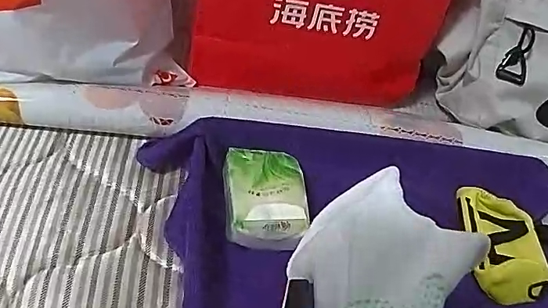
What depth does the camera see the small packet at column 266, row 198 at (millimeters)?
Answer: about 327 mm
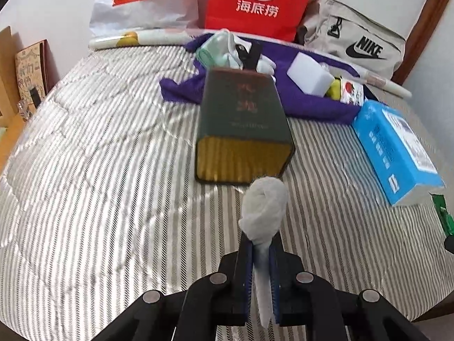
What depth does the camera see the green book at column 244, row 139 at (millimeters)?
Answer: about 158 mm
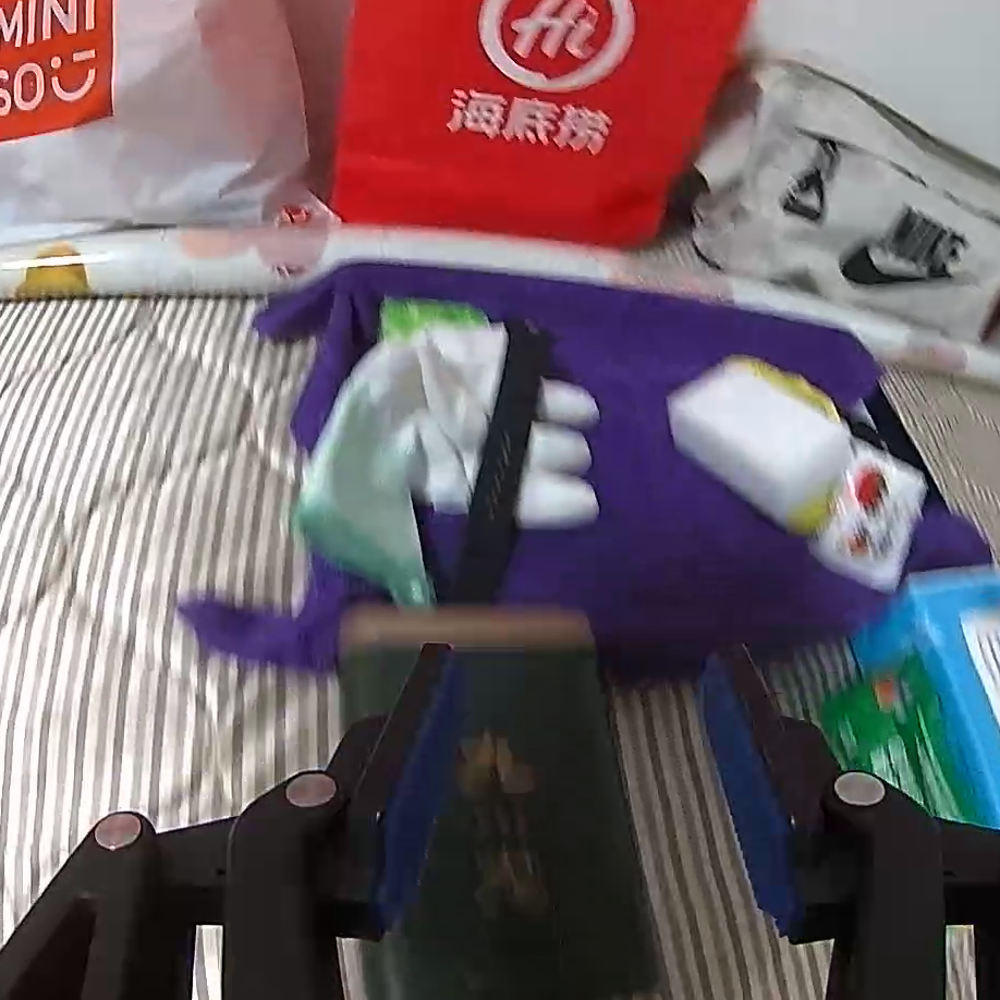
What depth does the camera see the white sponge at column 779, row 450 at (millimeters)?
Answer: about 294 mm
